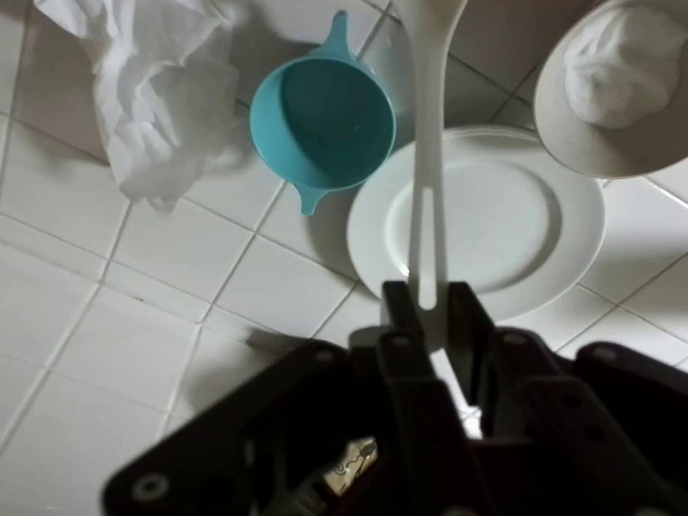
Euclidean distance the spoon handle @ (428, 162) to pixel (285, 480) = 99 mm
viewer distance to pixel (197, 408) = 511 mm
farther object (pixel (231, 444) | the spoon handle @ (428, 162)) = the spoon handle @ (428, 162)
estimated 3D distance, pixel (197, 408) to pixel (220, 260) = 143 mm
